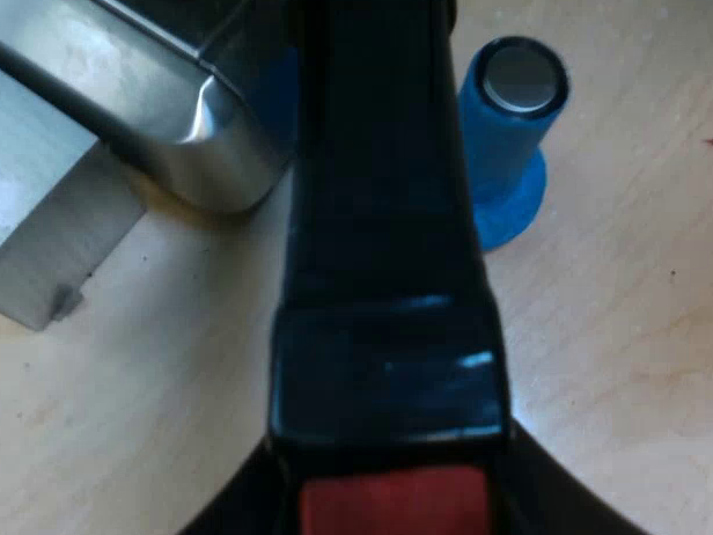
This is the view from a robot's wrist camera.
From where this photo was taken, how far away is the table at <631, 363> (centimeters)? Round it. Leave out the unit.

23

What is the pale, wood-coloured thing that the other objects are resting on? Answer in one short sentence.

It is a flat work surface, such as a tabletop.

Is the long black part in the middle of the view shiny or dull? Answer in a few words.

Shiny, with visible reflections

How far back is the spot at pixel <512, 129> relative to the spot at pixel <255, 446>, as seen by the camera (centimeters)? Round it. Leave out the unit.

8

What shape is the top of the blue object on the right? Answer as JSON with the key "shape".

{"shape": "round"}

